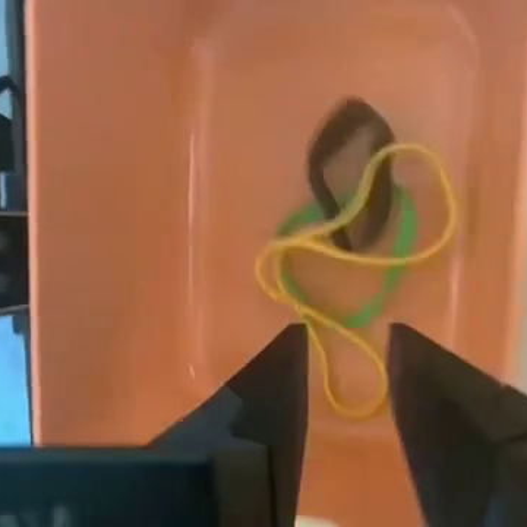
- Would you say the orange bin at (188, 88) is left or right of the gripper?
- left
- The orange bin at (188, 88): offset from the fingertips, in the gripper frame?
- left 5.7 cm, up 5.4 cm, forward 11.4 cm
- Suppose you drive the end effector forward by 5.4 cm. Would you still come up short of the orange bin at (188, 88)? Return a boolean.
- true
